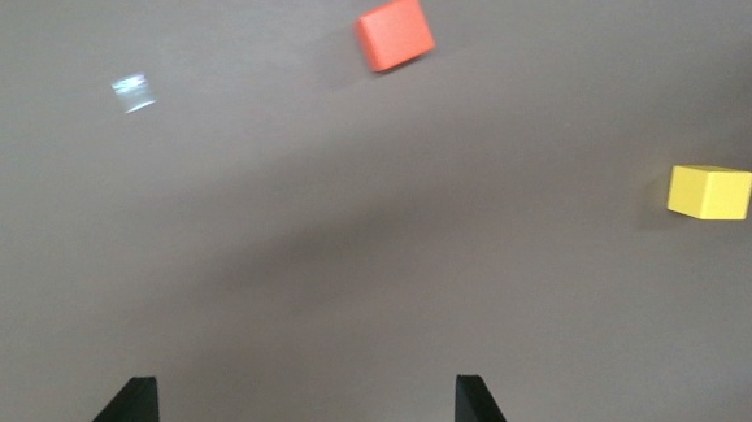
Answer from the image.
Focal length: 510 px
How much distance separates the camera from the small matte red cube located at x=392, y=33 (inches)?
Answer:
17.0 inches, roughly.
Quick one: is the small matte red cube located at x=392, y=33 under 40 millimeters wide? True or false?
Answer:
False
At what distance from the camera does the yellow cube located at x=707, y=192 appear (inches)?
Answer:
Its depth is about 19.7 inches.
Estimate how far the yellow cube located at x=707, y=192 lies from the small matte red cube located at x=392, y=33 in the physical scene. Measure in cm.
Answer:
35.8 centimeters or so.
